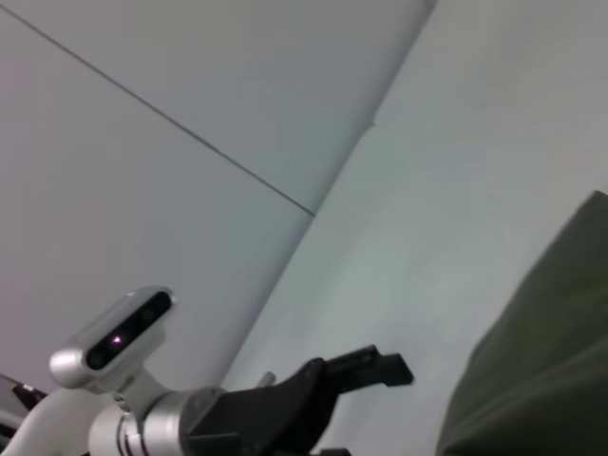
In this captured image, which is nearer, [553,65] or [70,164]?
[553,65]

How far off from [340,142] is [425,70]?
17.1cm

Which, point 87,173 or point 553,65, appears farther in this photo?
point 87,173

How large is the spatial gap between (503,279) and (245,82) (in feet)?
1.689

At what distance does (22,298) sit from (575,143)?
0.664 meters

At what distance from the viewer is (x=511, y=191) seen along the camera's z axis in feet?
1.698

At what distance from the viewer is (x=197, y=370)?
0.851m

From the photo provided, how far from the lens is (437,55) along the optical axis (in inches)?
31.80

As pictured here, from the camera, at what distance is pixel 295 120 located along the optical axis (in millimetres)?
875

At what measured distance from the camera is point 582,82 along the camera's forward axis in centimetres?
51.7

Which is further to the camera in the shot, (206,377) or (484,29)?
(206,377)

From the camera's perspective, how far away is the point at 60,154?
74.4 cm

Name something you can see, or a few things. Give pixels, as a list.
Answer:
- shirt [546,361]

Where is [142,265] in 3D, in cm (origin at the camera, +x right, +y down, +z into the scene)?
(-23.2, 4.8, 80.0)

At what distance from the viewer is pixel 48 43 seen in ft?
2.380

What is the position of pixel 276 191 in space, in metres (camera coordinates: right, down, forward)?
(-0.049, -0.061, 0.874)

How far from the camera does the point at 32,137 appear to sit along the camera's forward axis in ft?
2.391

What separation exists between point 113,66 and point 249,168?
0.228m
